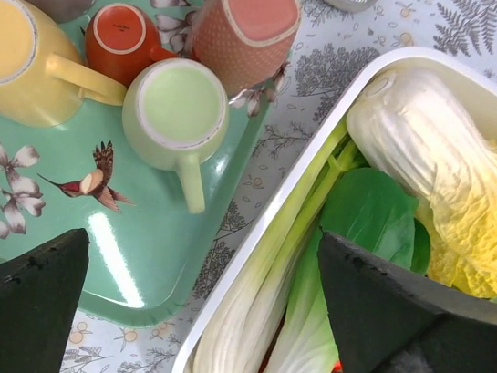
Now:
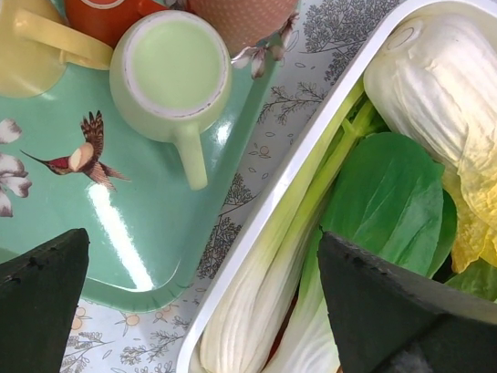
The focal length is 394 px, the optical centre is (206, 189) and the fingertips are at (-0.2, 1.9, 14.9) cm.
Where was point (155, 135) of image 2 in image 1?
[160, 163]
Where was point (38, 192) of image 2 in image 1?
[50, 212]
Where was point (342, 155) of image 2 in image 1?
[327, 188]
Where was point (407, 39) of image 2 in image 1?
[382, 88]
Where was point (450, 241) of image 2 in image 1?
[424, 268]
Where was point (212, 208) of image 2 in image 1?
[208, 232]
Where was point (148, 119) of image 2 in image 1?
[154, 148]
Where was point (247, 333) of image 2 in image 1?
[238, 350]
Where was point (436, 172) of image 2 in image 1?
[407, 204]
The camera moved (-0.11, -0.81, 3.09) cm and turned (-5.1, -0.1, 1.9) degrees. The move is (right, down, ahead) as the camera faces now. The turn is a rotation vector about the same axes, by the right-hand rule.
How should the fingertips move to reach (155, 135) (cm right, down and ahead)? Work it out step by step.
In image 1: (160, 163)
Lens distortion: small
Without the rotation = (160, 163) rotated by (5.1, 0.1, -1.9) degrees = (159, 129)
Shift in y = 129 - 135 = -6 px, too small to triangulate
Depth ≈ 23.6 cm
Right of the camera = (x - centre x) · depth / focal length = (155 - 206) · 23.6 / 394 = -3.1 cm
Down from the camera = (y - centre y) · depth / focal length = (135 - 189) · 23.6 / 394 = -3.2 cm
Offset = (right, down, depth) - fingertips = (-3.1, -3.2, 23.6) - (-0.2, 1.9, 14.9) = (-2.9, -5.1, 8.7) cm
Between the fingers? no
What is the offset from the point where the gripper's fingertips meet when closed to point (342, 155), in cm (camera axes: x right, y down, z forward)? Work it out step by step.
In image 1: (327, 188)
Lens distortion: small
Without the rotation = (327, 188) rotated by (5.1, 0.1, -1.9) degrees = (328, 149)
Shift in x = 328 - 342 = -14 px
Pixels from centre = 328 - 206 = 122 px
Depth = (focal length · move right - pixels from centre · move ahead) / shift = (394 · (-0.11) - 122 · 3.09) / (-14) = (-43.34 - 376.98) / (-14) = -420.32 / (-14) = 30.0 cm
Right of the camera = (x - centre x) · depth / focal length = (342 - 206) · 30.0 / 394 = 10.4 cm
Down from the camera = (y - centre y) · depth / focal length = (155 - 189) · 30.0 / 394 = -2.6 cm
Offset = (right, down, depth) - fingertips = (10.4, -2.6, 30.0) - (-0.2, 1.9, 14.9) = (10.6, -4.5, 15.1) cm
Between the fingers? no
